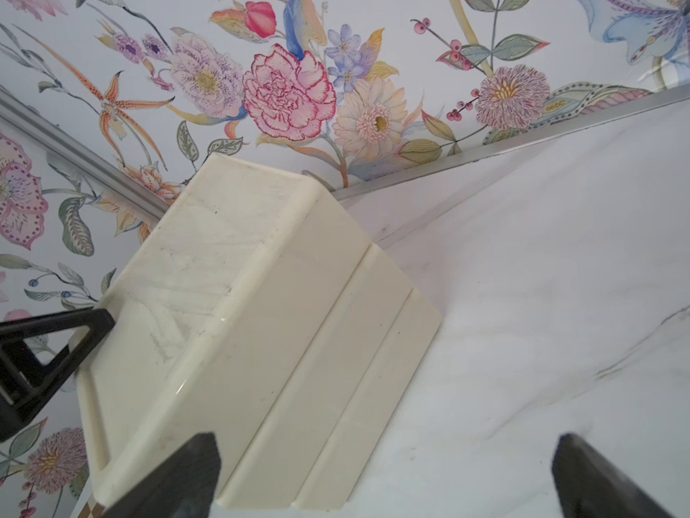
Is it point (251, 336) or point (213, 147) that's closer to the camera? Point (251, 336) sits closer.
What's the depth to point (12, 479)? About 24.3 inches.
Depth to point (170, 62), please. It's 20.2 inches away.
